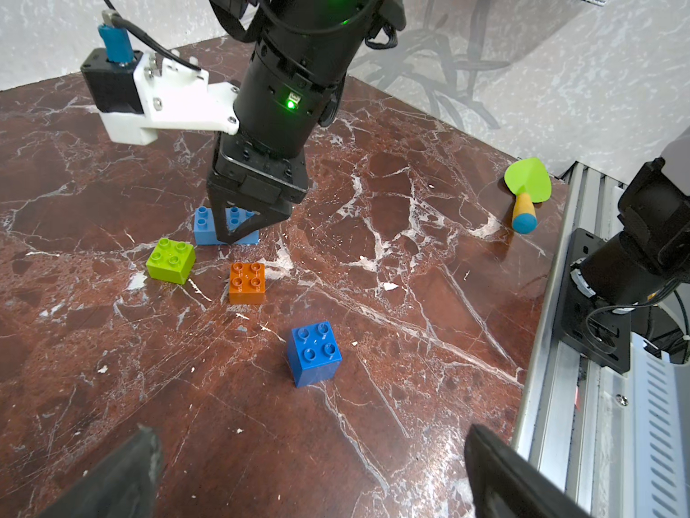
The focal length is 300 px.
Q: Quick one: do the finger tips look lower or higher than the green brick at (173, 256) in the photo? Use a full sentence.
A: The finger tips are lower in the photo.
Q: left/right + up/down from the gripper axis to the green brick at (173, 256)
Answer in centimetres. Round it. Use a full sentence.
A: The sideways and vertical offset from the gripper's axis to the green brick at (173, 256) is 13 cm to the left and 3 cm down.
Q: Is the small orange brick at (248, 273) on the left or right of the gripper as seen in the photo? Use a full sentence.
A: From the hand's current position, the small orange brick at (248, 273) is to the left.
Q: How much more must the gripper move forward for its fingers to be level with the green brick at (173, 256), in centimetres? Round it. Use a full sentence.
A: Depth-wise, along the approach, the green brick at (173, 256) lies in front of the fingers by 19 cm.
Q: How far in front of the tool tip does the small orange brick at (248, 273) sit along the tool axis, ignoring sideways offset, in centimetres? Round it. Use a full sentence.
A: Along the tool axis, the small orange brick at (248, 273) sits beyond the tool tip by 19 cm.
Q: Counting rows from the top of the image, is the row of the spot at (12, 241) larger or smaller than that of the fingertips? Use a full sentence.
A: The row number is smaller for the spot at (12, 241).
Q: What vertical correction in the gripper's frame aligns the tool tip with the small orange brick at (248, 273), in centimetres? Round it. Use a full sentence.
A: The up/down move of the end effector in its own frame that lines it up with the small orange brick at (248, 273) is 4 cm down.
